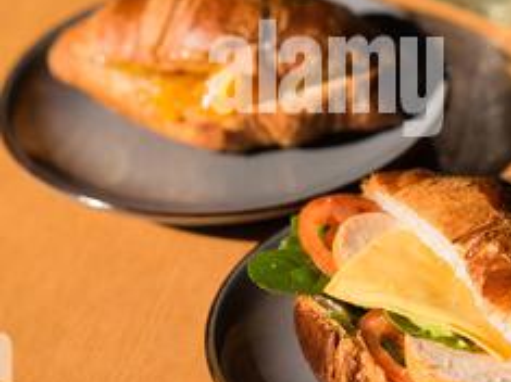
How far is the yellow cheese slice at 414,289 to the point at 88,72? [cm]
29.4 cm
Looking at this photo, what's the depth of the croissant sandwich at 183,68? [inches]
44.3 in
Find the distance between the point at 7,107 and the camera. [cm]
116.7 cm
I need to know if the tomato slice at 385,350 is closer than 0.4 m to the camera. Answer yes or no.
No
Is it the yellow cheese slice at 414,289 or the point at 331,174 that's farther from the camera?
The point at 331,174
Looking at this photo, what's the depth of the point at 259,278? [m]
0.958 m
